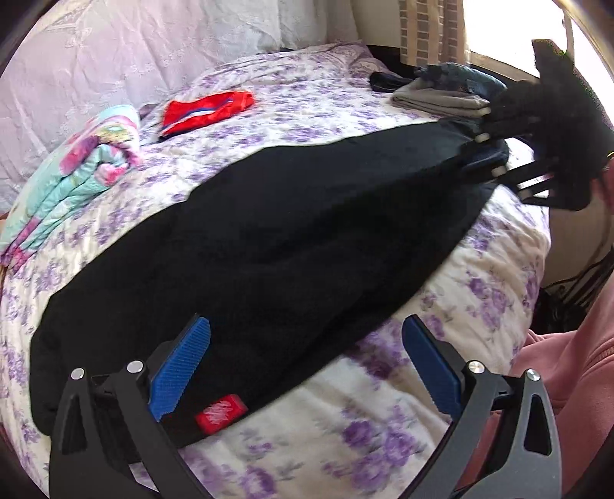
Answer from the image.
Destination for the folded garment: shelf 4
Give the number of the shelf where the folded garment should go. Shelf 4
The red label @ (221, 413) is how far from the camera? 9.2 centimeters
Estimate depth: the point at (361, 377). 11.4 centimeters
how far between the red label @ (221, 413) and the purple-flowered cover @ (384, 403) 8.4 centimeters
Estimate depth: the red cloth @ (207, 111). 46.5 centimeters
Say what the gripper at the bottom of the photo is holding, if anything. The gripper isn't holding anything; its jaws are open.
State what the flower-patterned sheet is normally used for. It is normally used to cover a bed.
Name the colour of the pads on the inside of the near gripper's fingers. Blue
